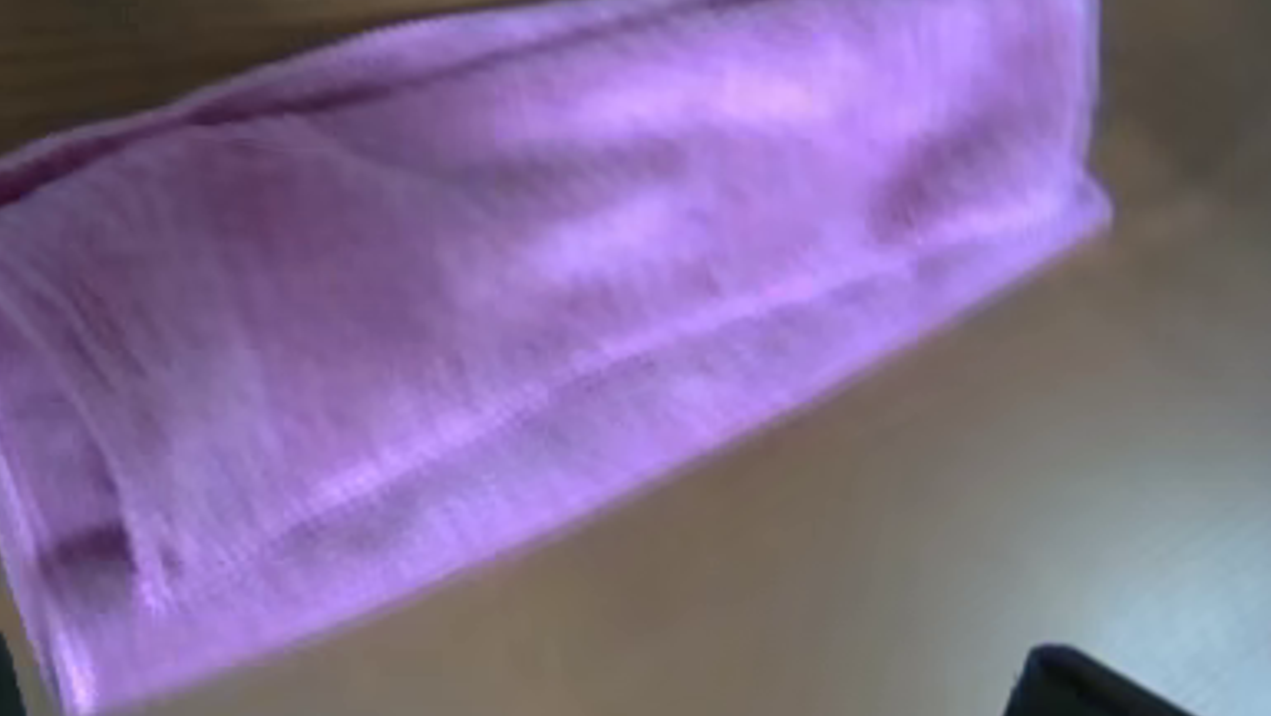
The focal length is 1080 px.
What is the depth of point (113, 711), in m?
0.194
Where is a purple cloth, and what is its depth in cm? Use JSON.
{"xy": [358, 308], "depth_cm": 20.2}
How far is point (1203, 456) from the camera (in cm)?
34.5
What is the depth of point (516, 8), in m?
0.261
